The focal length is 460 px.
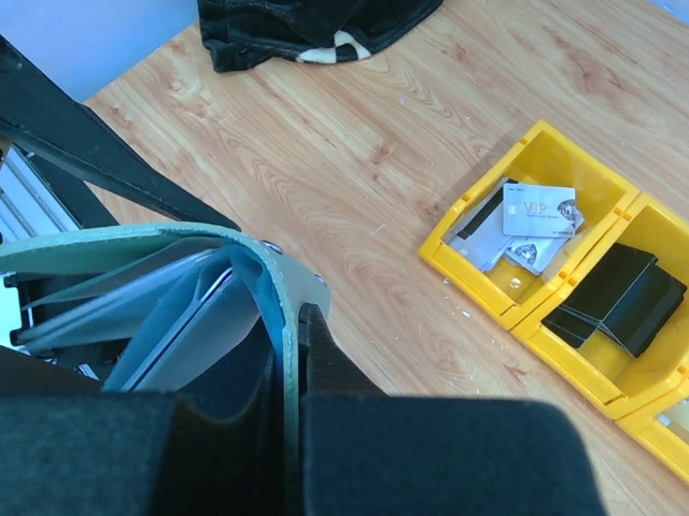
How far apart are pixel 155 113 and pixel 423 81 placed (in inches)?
13.44

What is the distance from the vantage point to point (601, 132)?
0.572 m

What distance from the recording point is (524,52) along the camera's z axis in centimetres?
60.6

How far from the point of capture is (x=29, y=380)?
0.125 metres

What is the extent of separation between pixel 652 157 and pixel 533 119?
14.2 cm

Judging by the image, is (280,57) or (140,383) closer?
(140,383)

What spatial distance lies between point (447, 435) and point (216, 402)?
0.049 meters

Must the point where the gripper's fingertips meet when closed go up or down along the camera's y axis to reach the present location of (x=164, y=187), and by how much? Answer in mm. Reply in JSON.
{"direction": "up", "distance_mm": 39}

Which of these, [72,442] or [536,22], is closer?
[72,442]

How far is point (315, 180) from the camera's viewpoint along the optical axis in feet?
1.787

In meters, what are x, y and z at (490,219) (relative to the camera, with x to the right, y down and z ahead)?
(0.156, -0.041, 0.508)

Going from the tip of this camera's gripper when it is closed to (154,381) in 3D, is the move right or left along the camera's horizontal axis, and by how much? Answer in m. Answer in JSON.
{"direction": "left", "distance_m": 0.031}

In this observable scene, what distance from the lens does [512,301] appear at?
1.639 feet

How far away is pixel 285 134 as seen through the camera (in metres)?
0.562

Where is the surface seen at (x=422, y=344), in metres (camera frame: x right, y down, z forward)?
(0.080, 0.090, 0.489)

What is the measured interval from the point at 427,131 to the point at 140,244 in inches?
19.94

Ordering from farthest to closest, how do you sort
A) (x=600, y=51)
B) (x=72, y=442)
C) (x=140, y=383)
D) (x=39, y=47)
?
(x=600, y=51), (x=39, y=47), (x=140, y=383), (x=72, y=442)

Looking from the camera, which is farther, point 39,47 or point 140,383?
point 39,47

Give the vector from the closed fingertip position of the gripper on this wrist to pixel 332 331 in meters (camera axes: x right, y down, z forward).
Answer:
(0.002, 0.059, 0.342)

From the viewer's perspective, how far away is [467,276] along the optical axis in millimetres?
471

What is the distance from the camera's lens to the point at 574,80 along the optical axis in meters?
0.594

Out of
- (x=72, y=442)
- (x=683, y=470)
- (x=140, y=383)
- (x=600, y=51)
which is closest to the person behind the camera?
(x=72, y=442)

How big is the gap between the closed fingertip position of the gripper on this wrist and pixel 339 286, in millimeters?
357

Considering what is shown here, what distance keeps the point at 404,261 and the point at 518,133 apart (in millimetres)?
216

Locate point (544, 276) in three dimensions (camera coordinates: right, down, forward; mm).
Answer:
(198, 19, 474)

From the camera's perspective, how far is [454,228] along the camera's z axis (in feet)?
1.647

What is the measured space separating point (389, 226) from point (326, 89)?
0.199 metres
